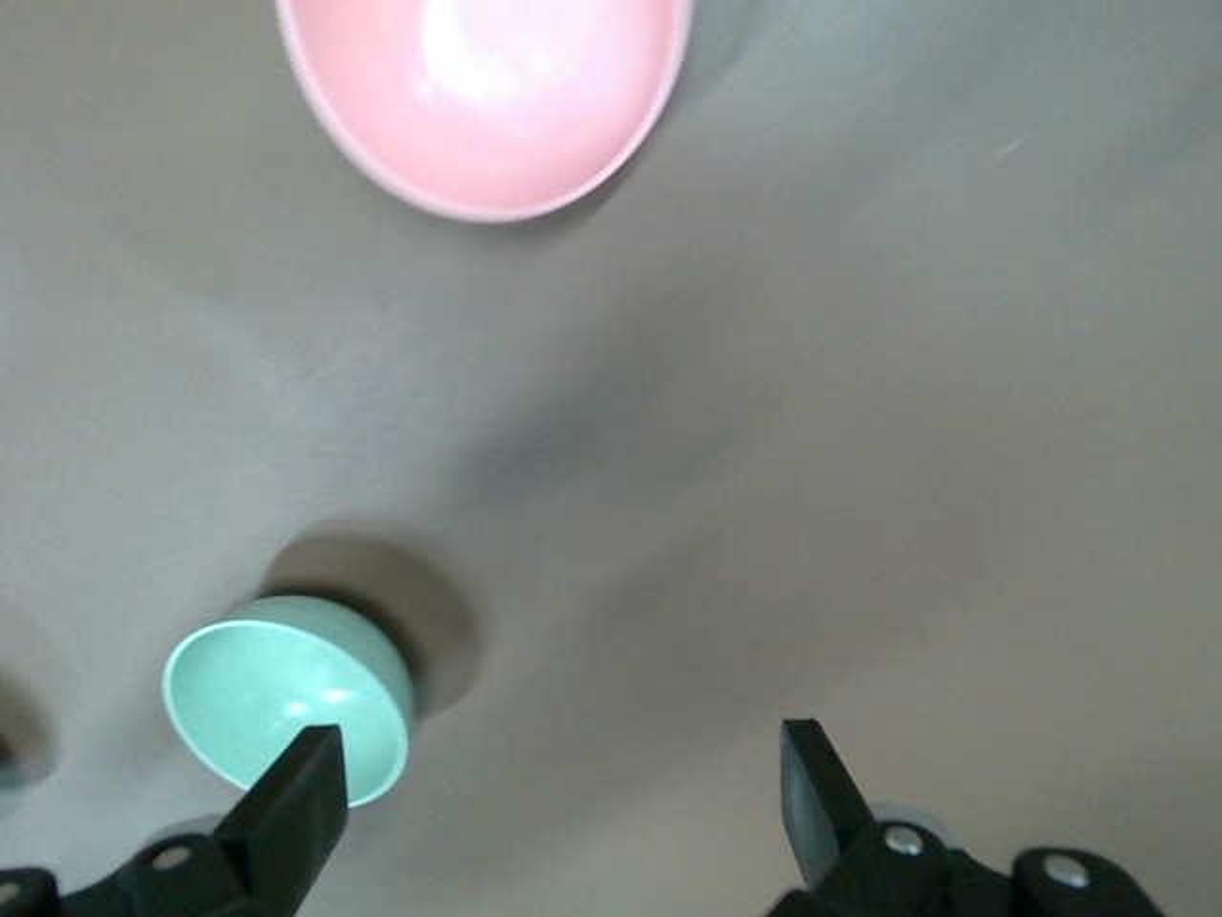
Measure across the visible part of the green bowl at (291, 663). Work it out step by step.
Physical span ≈ 12.8 cm
Edge pixels: (165, 675), (410, 713)
Span in the image = √((410 − 165)² + (713 − 675)²) = 248 px
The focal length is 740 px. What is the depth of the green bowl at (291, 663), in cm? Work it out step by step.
Distance = focal length × physical span ÷ span in the image = 740 × 12.8 ÷ 248 = 38.2 cm
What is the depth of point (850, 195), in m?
0.30
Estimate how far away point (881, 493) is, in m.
0.35
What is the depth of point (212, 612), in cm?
44.0
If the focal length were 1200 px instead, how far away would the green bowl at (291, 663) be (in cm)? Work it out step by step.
Distance = focal length × physical span ÷ span in the image = 1200 × 12.8 ÷ 248 = 61.9 cm
